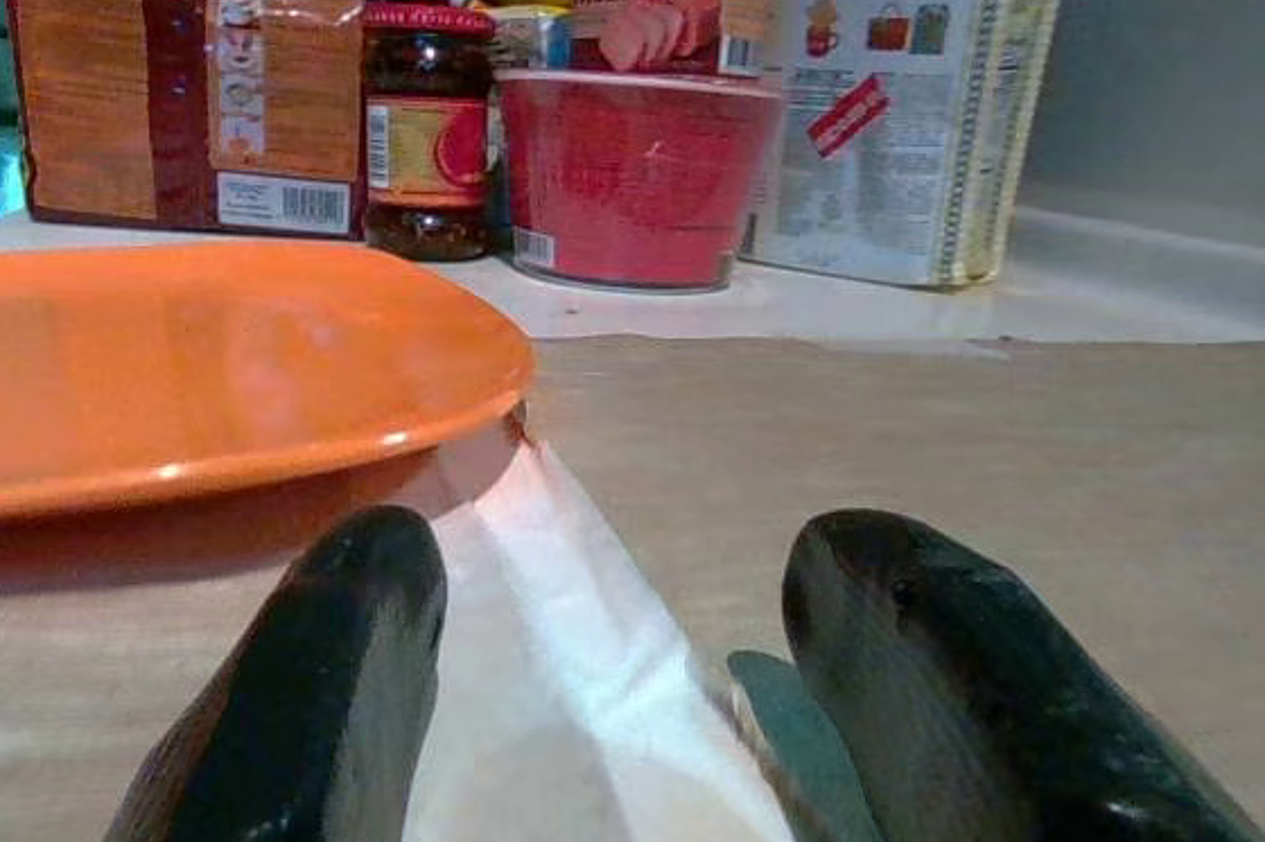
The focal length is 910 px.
Query: Would someone who claims the plate at (369, 330) lies right of the image centre be mistaken?
a) no
b) yes
Result: b
Query: Would the plate at (369, 330) survive a crop that discards the left half of the image?
a) no
b) yes
Result: a
